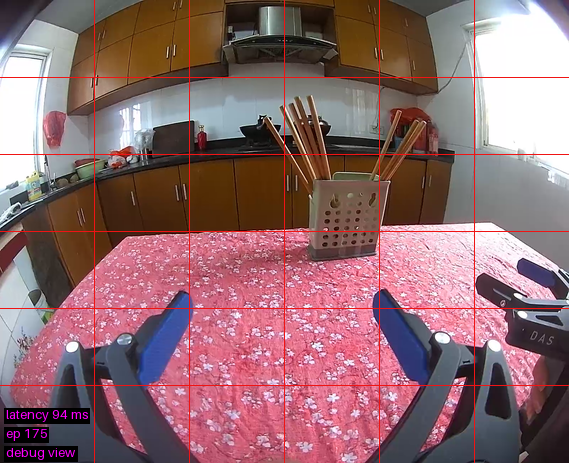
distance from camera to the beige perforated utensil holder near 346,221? Approximately 0.36 metres.
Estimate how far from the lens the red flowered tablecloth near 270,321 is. Approximately 0.25 metres.
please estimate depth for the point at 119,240 Approximately 1.43 metres.
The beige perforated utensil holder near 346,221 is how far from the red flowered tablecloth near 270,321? Approximately 0.21 metres.
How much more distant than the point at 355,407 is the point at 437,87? Approximately 1.28 metres.
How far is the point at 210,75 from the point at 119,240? Approximately 1.59 metres.
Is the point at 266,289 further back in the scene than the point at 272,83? No.
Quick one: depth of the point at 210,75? Approximately 1.46 metres.
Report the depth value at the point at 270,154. Approximately 1.36 metres.
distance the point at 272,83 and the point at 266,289 Approximately 1.95 metres.
